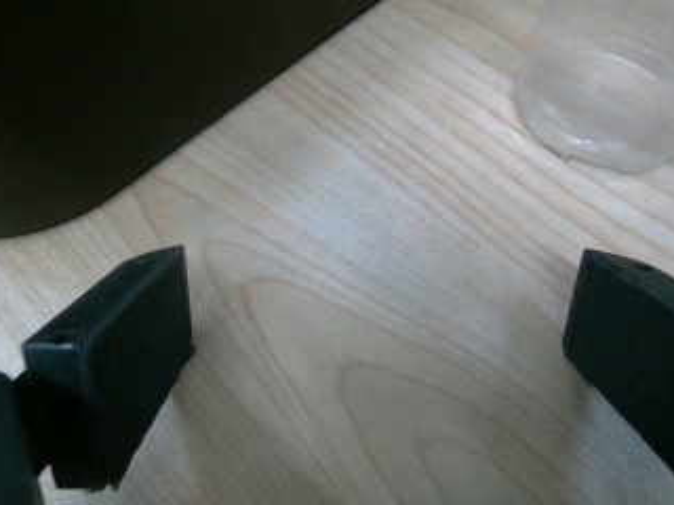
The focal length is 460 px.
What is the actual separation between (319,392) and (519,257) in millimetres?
57

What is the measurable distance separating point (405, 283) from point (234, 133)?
0.063 meters

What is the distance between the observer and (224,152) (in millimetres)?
124

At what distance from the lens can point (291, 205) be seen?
0.116 m

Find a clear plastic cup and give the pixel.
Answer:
(622, 95)

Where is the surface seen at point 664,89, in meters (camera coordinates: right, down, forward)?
(0.075, -0.038, 0.105)

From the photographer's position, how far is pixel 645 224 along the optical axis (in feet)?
0.373

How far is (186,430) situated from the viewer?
0.091m

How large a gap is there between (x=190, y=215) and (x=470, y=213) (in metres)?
0.070

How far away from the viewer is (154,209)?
4.53 inches

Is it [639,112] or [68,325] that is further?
[639,112]

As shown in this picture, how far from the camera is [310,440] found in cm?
9.0

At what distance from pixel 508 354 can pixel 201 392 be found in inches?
2.58

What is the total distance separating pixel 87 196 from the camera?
0.362 ft

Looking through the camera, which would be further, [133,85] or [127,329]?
[133,85]

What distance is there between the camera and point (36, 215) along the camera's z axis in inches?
4.19

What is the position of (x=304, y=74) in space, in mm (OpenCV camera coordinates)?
(-10, -53, 137)
